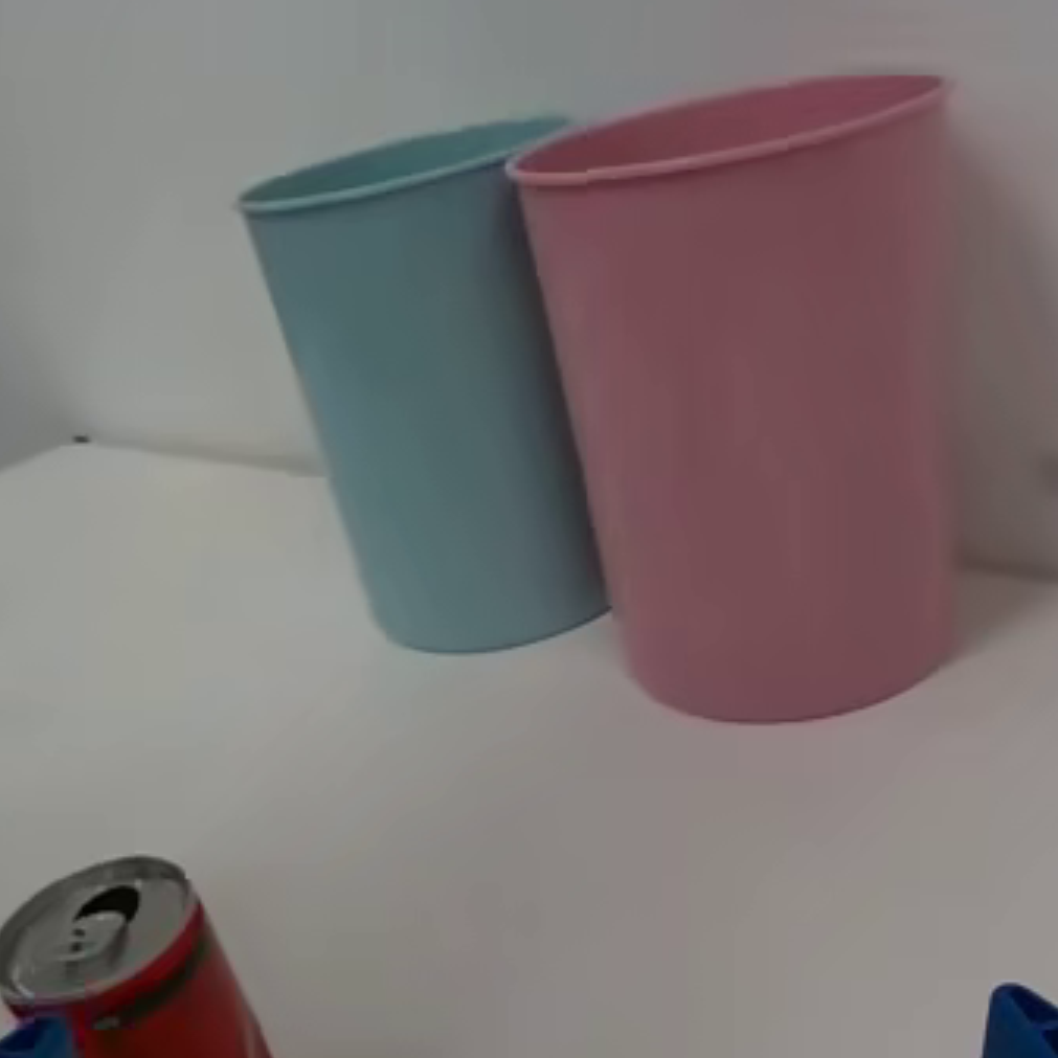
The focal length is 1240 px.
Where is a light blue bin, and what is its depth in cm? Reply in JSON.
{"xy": [412, 318], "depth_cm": 52.8}
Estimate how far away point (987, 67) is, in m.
0.480
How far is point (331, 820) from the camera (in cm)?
51.4
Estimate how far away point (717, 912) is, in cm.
41.9
